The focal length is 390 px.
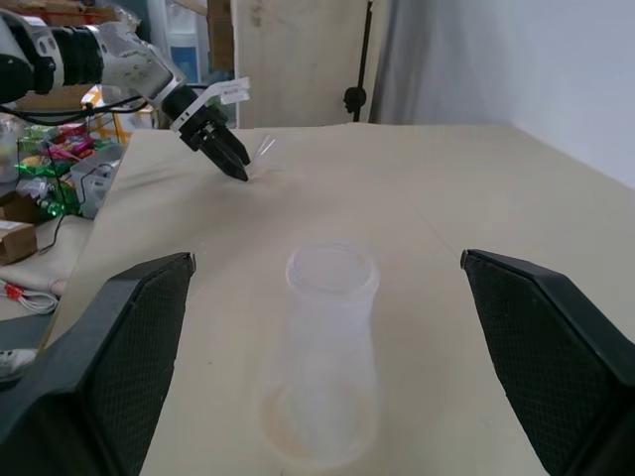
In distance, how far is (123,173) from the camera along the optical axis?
1.814 ft

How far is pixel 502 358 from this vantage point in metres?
0.082

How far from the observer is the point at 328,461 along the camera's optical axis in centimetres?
22.7

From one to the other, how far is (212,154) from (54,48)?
19.7 cm

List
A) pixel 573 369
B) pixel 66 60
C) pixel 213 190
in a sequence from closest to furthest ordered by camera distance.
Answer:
pixel 573 369, pixel 66 60, pixel 213 190

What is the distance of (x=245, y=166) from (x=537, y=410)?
0.557 metres

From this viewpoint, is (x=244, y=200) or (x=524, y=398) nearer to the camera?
(x=524, y=398)

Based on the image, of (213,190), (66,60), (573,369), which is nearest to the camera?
(573,369)

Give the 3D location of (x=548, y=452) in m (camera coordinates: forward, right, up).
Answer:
(0.068, 0.042, -0.038)

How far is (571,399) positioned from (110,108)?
541 mm

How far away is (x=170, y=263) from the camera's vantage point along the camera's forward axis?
0.088 m

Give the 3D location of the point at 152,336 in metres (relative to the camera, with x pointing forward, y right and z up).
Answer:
(0.074, -0.031, -0.019)

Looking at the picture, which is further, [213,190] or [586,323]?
[213,190]

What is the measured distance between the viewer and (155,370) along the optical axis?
0.075m

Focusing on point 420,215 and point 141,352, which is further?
point 420,215

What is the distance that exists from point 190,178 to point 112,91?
144 mm

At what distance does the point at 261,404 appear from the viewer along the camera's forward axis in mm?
256

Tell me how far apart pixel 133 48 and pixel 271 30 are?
0.574 metres

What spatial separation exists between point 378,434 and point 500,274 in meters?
0.195

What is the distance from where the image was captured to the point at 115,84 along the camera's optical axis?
1.442 ft

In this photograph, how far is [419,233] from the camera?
1.532ft

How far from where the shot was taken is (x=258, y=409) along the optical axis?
25.3 centimetres

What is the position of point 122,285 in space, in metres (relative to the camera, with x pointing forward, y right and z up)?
(0.073, -0.036, -0.009)
